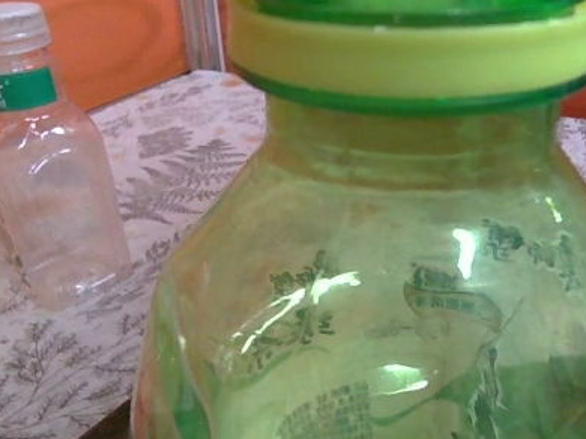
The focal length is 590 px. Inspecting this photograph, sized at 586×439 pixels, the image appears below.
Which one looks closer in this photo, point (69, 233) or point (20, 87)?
point (20, 87)

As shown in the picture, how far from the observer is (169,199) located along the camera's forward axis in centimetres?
46.6

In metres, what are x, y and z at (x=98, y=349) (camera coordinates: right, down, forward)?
(-0.100, 0.067, 0.323)

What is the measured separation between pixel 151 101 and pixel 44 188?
37.0 centimetres

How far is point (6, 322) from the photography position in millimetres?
349

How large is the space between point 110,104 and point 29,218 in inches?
15.53

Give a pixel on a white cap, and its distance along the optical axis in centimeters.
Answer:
(0, 23), 28.8 centimeters

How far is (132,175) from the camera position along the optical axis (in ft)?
1.668

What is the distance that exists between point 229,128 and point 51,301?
0.285 metres

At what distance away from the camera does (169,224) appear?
431mm

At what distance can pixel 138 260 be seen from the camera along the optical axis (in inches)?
15.56

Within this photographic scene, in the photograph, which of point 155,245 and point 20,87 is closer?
point 20,87

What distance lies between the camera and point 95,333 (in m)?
0.336

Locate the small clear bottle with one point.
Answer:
(44,191)

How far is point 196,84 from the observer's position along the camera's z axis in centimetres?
72.3

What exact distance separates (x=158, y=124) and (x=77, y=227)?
0.285m

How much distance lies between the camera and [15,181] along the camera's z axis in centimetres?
31.7

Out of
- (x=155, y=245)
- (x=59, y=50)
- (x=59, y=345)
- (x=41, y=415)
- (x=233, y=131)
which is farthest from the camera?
(x=59, y=50)

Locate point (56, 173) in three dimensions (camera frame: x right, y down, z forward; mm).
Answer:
(-123, -25, 324)
